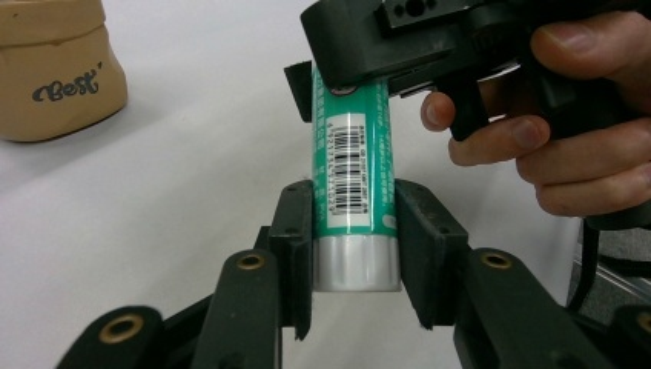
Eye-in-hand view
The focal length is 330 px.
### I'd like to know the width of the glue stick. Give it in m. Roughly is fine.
0.02

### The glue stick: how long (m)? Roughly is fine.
0.05

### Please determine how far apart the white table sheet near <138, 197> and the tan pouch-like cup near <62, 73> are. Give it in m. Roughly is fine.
0.08

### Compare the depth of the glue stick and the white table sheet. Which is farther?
white table sheet

